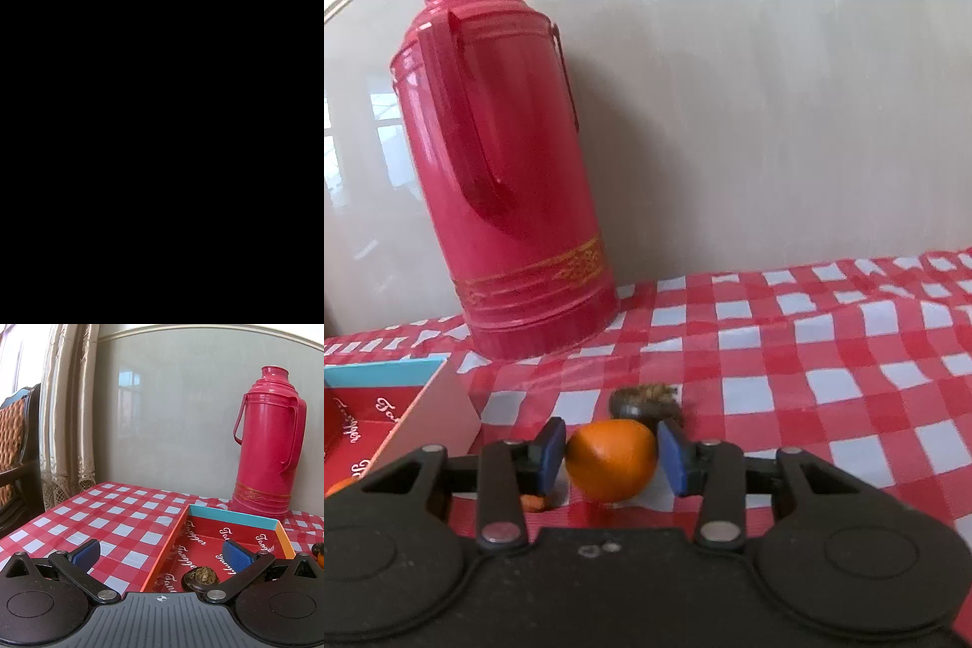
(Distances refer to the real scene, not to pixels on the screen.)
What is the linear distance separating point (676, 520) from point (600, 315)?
204 mm

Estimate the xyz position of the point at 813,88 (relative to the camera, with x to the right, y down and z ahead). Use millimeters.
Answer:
(184, -251, 311)

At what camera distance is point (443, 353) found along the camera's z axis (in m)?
0.330

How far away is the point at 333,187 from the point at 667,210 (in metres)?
0.505

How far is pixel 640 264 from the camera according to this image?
0.420m

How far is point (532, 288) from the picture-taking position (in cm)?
27.9

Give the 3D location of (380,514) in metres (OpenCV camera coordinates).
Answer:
(-0.048, 0.035, 0.048)

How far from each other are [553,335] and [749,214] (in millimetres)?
246

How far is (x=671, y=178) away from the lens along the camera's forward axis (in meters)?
0.375

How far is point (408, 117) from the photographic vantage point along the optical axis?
0.221 metres

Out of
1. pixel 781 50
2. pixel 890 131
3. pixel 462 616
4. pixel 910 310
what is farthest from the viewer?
pixel 890 131

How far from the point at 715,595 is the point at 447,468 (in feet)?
0.232

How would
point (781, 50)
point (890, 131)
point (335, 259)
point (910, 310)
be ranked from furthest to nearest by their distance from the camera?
point (335, 259) → point (890, 131) → point (781, 50) → point (910, 310)

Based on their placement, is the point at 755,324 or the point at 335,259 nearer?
the point at 755,324

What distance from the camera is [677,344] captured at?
26.7cm

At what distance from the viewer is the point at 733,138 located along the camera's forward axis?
0.349 m

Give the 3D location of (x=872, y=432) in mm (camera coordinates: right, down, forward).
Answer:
(126, 58, 172)

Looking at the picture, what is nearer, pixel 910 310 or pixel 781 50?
pixel 910 310

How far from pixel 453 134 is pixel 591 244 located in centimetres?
15.2

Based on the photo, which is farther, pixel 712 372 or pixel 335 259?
pixel 335 259

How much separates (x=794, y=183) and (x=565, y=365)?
303 millimetres

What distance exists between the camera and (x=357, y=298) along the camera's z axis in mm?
479

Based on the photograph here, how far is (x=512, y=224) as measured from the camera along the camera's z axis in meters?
0.253
